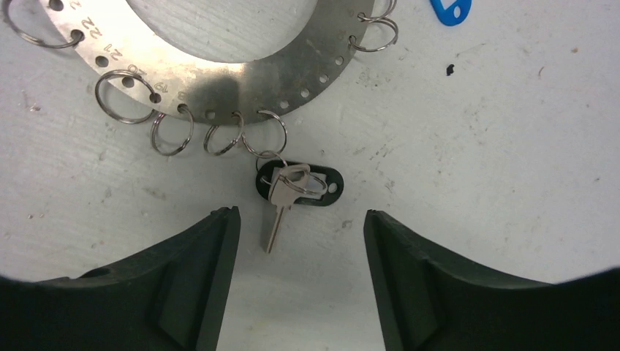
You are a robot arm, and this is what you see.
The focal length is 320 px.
<question>How far ahead along the tool axis is the small silver key from the TCP in millimetres?</question>
<answer>15 mm.</answer>
<question>to reach the black key tag do the jaws go right? Return a boolean.</question>
<answer>True</answer>
<question>Estimate the camera's range to the black key tag. (in millimetres)</question>
<answer>173 mm.</answer>
<question>How far to the side of the end effector does the small silver key lie in millimetres?</question>
<answer>Left 10 mm.</answer>
